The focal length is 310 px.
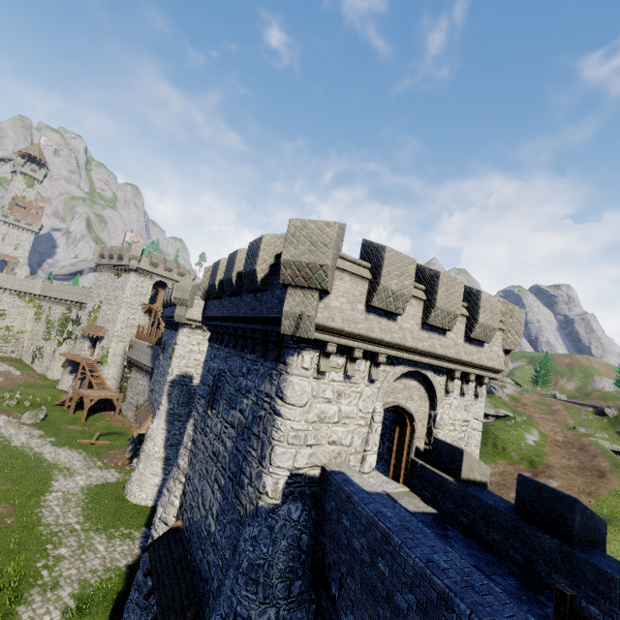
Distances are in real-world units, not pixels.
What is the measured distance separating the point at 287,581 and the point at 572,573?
6316mm

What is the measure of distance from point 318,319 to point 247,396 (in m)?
4.27

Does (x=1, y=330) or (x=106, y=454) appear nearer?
(x=106, y=454)

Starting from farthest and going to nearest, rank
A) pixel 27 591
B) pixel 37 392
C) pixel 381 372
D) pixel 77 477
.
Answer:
pixel 37 392, pixel 77 477, pixel 27 591, pixel 381 372

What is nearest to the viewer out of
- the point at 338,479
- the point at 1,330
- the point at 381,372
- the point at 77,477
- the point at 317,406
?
the point at 338,479

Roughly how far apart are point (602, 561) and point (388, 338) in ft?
21.2

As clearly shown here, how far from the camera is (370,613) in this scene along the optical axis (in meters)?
5.96

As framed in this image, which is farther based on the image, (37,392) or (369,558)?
(37,392)

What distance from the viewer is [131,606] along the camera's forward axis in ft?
45.5

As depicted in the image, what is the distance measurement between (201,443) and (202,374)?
3588 mm

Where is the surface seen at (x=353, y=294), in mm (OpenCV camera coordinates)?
(1259, -439, 9055)

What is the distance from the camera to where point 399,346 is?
32.9 feet

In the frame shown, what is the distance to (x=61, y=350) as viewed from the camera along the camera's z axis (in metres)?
54.4

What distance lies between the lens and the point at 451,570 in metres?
5.12

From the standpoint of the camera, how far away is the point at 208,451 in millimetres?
12703

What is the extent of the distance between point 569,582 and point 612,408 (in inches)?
2860

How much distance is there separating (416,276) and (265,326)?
5.72 m

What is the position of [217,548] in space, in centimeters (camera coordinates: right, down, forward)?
(-296, 763, 991)

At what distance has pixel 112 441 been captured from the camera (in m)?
33.6

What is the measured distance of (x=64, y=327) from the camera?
5681cm

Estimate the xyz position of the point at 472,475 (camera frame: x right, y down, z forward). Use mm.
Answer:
(5079, 5170, 9703)

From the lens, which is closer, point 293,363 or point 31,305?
point 293,363

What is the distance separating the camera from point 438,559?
535 cm
